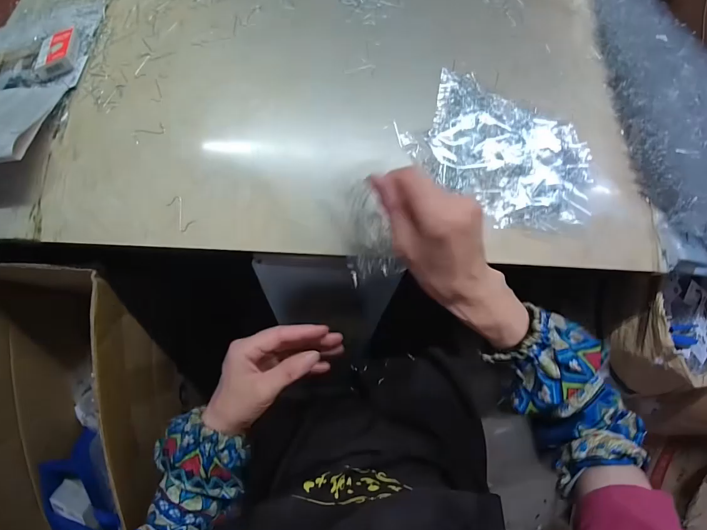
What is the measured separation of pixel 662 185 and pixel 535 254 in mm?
236

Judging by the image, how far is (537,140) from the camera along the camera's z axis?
0.381 metres

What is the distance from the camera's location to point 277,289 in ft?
1.233

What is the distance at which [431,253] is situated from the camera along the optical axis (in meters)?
0.270

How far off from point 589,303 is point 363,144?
1.821 ft

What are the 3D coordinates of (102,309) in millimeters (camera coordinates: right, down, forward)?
(-290, 50, 371)

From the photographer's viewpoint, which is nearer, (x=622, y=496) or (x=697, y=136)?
(x=622, y=496)

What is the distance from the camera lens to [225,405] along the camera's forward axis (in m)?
0.315

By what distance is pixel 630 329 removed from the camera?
52.5cm

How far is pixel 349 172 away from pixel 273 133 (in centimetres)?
8.8

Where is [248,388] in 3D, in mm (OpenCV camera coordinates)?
(-94, 108, 317)

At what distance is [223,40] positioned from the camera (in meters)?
0.371

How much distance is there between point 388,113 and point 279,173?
128 mm

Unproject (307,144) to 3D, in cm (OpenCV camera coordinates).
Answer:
(-4.7, -11.8, 36.5)

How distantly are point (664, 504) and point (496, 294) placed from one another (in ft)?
0.774

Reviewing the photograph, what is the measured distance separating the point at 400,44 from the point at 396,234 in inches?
10.34

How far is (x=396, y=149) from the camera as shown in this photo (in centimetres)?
37.6

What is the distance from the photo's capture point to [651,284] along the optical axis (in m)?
0.505

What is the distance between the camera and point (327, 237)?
360 millimetres
